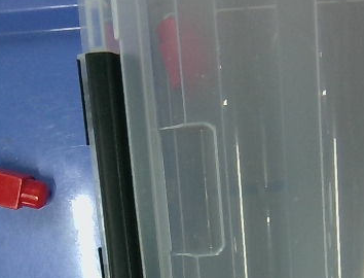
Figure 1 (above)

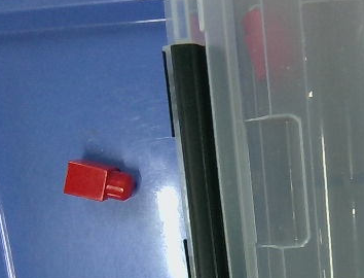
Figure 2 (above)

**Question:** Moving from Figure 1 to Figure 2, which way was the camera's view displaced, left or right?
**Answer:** left

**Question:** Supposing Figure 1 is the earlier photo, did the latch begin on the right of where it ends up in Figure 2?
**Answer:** no

